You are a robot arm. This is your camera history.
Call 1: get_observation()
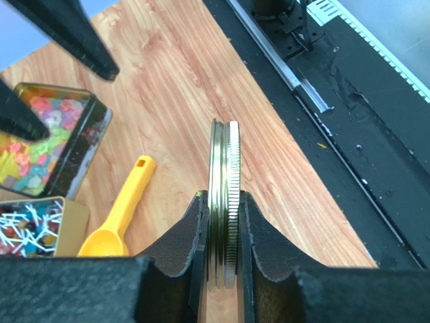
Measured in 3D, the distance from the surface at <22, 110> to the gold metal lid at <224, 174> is 8.6 cm.
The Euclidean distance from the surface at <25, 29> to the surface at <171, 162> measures 49.5 cm.
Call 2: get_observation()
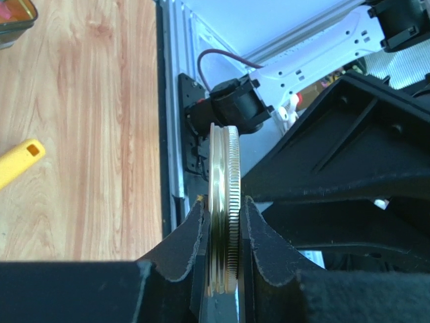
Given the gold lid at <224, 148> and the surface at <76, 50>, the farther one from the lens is the surface at <76, 50>.
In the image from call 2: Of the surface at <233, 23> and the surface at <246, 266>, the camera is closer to the surface at <246, 266>.
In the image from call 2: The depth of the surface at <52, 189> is 34.4 cm.
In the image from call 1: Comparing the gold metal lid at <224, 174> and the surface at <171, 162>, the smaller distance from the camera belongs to the gold metal lid at <224, 174>.
